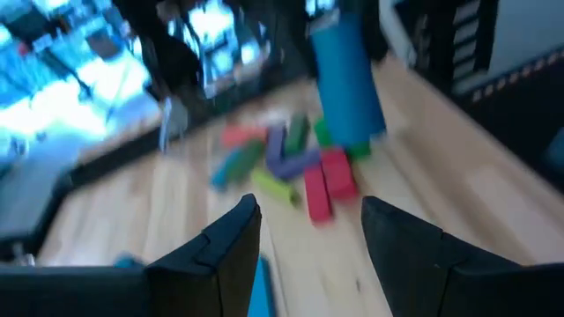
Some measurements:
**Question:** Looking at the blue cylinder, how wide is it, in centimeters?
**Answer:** 2.7

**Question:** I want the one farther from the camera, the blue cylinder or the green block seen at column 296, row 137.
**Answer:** green block

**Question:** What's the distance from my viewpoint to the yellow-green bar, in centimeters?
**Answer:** 36.4

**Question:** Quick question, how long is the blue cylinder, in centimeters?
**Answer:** 5.9

